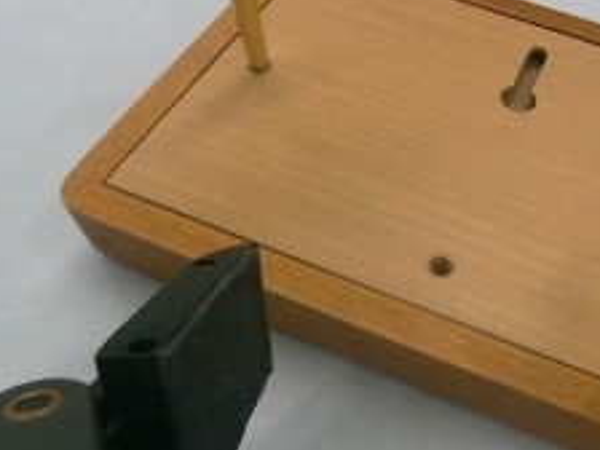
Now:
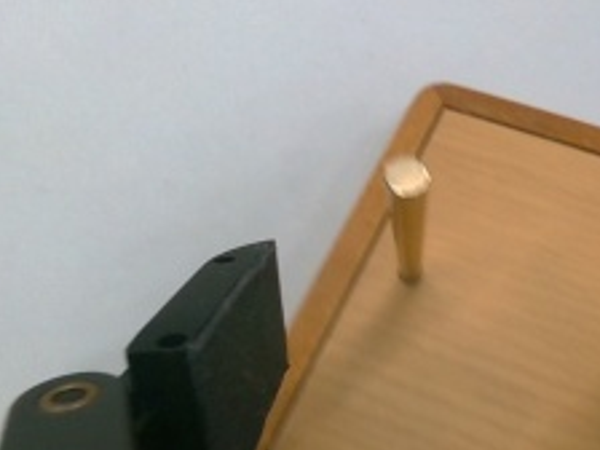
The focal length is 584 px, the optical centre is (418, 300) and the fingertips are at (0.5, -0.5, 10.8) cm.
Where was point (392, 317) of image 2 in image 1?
[238, 95]
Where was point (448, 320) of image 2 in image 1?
[294, 100]
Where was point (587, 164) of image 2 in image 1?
[430, 1]
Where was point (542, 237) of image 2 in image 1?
[384, 48]
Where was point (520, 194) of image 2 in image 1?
[369, 18]
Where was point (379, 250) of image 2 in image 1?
[232, 47]
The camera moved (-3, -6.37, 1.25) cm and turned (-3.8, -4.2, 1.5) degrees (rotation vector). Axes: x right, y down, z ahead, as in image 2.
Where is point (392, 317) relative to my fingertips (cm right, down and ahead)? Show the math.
Match in image 1: (238, 95)
Lens distortion: small
Without the rotation = (238, 95) rotated by (3.8, 4.2, -1.5) degrees = (274, 59)
Parallax in y = 59 − 317 = -258 px
Pixels from centre = 59 − 300 = -241 px
Depth = (focal length × move down − pixels from centre × move ahead) / parallax = (584 × (-6.37) − (-241) × 1.25) / (-258) = (-3720.08 − (-301.25)) / (-258) = -3418.83 / (-258) = 13.3 cm
Right of the camera = (x − centre x) × depth / focal length = (392 − 418) × 13.3 / 584 = -0.6 cm
Down from the camera = (y − centre y) × depth / focal length = (317 − 300) × 13.3 / 584 = 0.4 cm
From the fingertips = (right, down, depth) − fingertips = (-0.6, 0.4, 13.3) − (0.5, -0.5, 10.8) = (-1.1, 0.9, 2.5) cm
If I closed now, would that point be between the fingertips? no
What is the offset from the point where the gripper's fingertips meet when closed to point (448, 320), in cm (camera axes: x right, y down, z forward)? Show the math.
Match in image 1: (294, 100)
Lens distortion: small
Without the rotation = (294, 100) rotated by (3.8, 4.2, -1.5) degrees = (330, 61)
Parallax in y = 61 − 320 = -259 px
Pixels from centre = 61 − 300 = -239 px
Depth = (focal length × move down − pixels from centre × move ahead) / parallax = (584 × (-6.37) − (-239) × 1.25) / (-259) = (-3720.08 − (-298.75)) / (-259) = -3421.33 / (-259) = 13.2 cm
Right of the camera = (x − centre x) × depth / focal length = (448 − 418) × 13.2 / 584 = 0.7 cm
Down from the camera = (y − centre y) × depth / focal length = (320 − 300) × 13.2 / 584 = 0.5 cm
From the fingertips = (right, down, depth) − fingertips = (0.7, 0.5, 13.2) − (0.5, -0.5, 10.8) = (0.2, 1.0, 2.4) cm
If I closed now, would that point be between the fingertips? no
